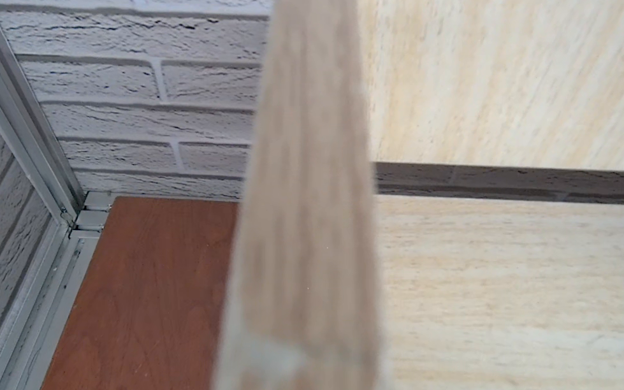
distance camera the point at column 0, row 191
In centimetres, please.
42.8

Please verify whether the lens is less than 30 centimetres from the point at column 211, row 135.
Nope.

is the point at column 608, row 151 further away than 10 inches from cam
Nope.

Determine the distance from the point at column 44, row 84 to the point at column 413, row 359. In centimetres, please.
45.3

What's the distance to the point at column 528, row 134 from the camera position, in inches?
5.8

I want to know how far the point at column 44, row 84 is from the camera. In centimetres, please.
43.3

